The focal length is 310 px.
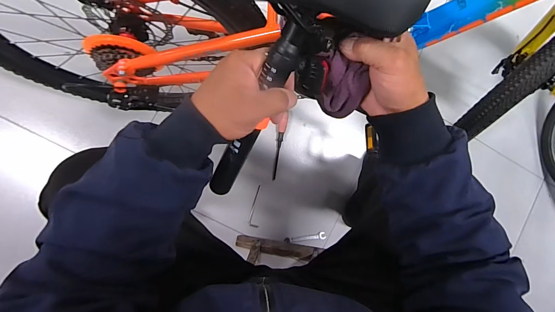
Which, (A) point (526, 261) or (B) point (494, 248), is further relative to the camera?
(A) point (526, 261)

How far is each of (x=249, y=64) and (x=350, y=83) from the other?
0.364 feet

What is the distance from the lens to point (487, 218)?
334mm

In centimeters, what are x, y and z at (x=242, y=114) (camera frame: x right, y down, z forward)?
(-3.4, -4.1, 30.8)

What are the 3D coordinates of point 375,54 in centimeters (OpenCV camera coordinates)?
(9.7, -10.0, 29.5)

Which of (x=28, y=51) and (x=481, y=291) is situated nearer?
(x=481, y=291)

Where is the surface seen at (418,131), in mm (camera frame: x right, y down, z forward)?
(169, -29, 359)

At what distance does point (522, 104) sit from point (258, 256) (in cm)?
98.5

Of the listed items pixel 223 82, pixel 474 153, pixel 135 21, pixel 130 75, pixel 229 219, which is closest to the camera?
pixel 223 82

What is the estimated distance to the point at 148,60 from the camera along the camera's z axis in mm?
523

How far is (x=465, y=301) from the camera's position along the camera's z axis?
0.994 ft

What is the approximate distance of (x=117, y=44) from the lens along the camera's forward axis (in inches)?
21.50

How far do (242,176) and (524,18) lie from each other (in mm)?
1077

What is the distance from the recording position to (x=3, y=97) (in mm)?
832

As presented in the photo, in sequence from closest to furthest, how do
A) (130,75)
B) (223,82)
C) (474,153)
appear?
(223,82) → (130,75) → (474,153)

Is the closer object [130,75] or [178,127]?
[178,127]

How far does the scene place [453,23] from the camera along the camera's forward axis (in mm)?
471

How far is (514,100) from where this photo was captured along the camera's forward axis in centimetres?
54.4

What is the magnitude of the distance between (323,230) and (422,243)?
0.579 metres

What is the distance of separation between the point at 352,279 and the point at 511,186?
0.859m

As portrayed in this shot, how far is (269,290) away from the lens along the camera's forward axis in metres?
0.315

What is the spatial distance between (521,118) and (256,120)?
107.5cm

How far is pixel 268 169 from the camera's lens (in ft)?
2.970
